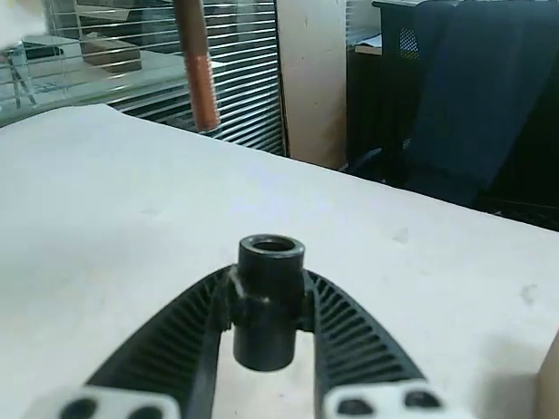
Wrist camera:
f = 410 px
Operator: Find the depth of the short black cylindrical sleeve at (269,293). Tell me briefly.
Robot: Along the camera's viewing axis, the short black cylindrical sleeve at (269,293) is 11.5 cm out.
Operator: Depth of pixel (397,70) minus depth of pixel (243,360)? Tell me briefly.
Robot: The extra depth of pixel (397,70) over pixel (243,360) is 42.4 cm.
Operator: What is the depth value of pixel (32,256)? Tell me briefly.
Robot: Pixel (32,256) appears at a camera distance of 34.0 cm.
